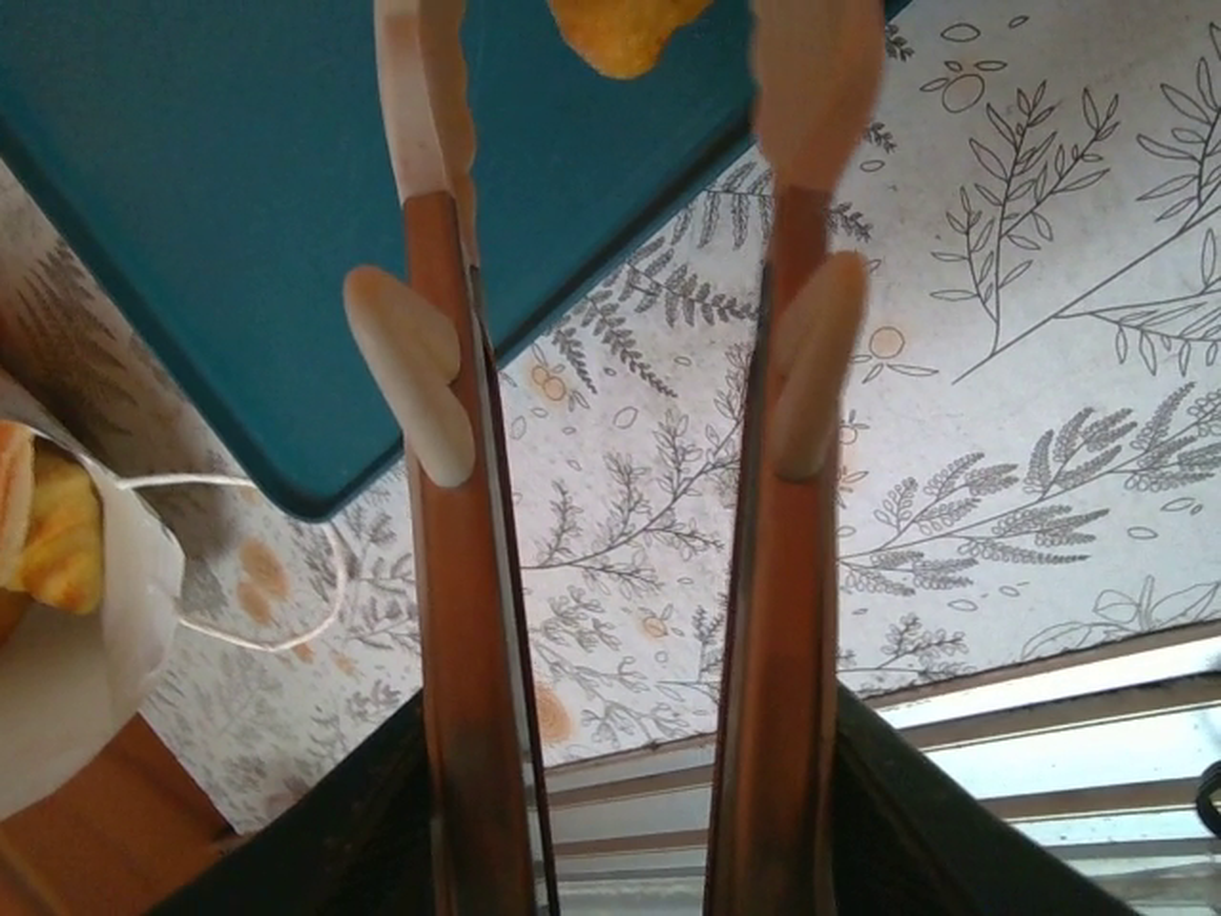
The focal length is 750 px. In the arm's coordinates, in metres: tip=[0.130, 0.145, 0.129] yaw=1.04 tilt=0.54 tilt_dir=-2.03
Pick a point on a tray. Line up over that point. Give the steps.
Tray: pixel (197, 144)
Spot straight below the gripper: (874, 385)
Gap right in the image ≈ -0.246 m
Gap up in the image ≈ 0.050 m
Image right, in the arm's axes = (cos(yaw), sin(yaw)) = (cos(1.04), sin(1.04)) = (0.506, 0.862)
Image up, in the arm's axes = (-sin(yaw), cos(yaw)) = (-0.862, 0.506)
Move = gap right · image right + gap up · image up = -0.246 · (0.506, 0.862) + 0.050 · (-0.862, 0.506) = (-0.168, -0.187) m
Target = tip + move = (0.130, 0.145) + (-0.168, -0.187) = (-0.038, -0.042) m
Length of the move = √((-0.168)² + (-0.187)²) = 0.251 m
Lined up before the move (within 0.02 m)? 0.251 ≥ 0.02, so no
